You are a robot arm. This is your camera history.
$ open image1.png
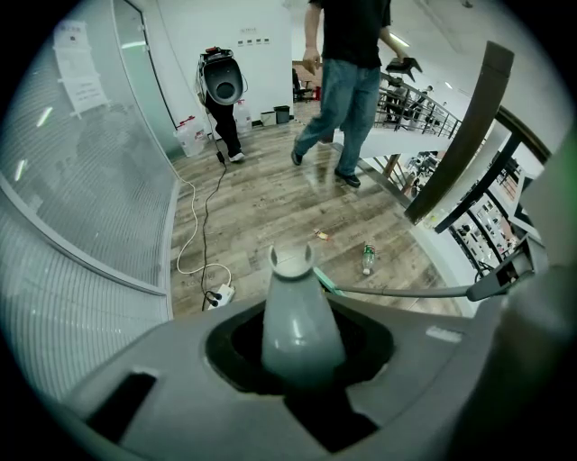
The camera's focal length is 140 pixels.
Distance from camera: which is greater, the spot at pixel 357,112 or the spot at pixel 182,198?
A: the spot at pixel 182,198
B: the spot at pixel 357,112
A
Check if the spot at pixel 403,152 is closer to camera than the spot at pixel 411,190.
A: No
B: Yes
B
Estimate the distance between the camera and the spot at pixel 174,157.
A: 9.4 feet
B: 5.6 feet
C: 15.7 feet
B
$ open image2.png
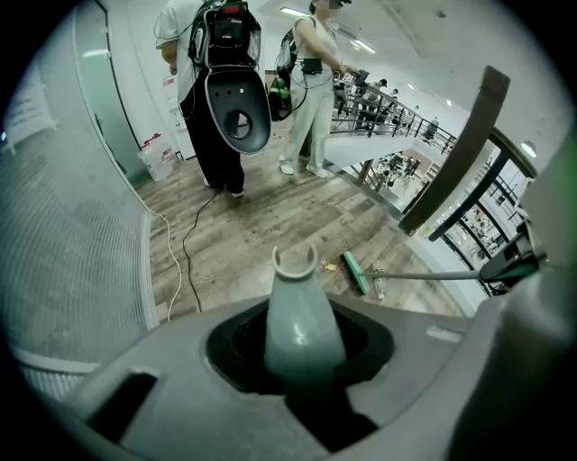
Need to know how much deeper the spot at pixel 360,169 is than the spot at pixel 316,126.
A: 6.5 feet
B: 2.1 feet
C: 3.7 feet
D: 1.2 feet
A
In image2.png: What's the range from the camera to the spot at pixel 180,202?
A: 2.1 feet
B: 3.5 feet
B
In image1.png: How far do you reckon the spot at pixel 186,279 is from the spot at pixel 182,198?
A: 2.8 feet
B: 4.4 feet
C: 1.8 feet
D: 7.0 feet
A
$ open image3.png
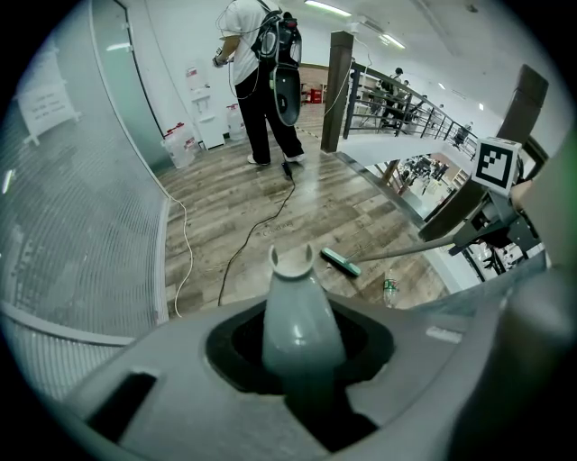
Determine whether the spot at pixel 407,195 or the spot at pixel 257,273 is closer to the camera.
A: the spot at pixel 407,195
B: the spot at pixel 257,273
B
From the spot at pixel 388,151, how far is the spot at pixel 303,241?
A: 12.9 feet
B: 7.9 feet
B
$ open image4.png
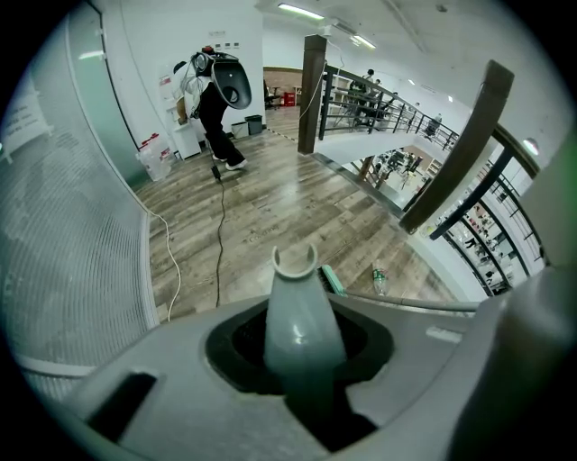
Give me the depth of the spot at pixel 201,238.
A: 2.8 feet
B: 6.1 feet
A
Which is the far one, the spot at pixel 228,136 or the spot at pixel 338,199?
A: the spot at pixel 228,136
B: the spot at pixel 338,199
A
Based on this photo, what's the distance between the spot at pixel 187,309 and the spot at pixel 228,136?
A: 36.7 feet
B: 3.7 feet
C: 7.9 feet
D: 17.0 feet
C
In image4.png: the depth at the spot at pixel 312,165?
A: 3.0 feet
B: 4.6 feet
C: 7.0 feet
B
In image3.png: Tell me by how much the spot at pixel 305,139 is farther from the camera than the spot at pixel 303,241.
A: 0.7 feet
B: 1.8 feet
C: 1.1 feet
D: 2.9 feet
D
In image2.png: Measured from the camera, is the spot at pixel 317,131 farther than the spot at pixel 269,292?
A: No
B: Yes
B
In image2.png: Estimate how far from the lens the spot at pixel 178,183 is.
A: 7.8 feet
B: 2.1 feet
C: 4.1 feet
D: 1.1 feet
C
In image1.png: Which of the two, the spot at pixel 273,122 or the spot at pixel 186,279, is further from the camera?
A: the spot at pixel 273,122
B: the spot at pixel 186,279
A
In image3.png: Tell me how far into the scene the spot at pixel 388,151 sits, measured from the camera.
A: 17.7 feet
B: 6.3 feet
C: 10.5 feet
B
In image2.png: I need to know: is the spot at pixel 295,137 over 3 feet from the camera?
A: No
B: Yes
B
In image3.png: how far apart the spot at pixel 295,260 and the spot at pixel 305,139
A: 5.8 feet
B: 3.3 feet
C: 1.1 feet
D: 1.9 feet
A
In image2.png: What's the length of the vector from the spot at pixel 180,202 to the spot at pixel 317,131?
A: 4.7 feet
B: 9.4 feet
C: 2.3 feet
A
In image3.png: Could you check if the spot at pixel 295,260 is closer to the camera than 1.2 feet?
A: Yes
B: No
B
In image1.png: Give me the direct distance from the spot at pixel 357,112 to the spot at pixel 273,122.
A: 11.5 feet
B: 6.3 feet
B
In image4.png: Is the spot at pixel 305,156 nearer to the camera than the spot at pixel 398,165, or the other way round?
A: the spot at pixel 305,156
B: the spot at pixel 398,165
A
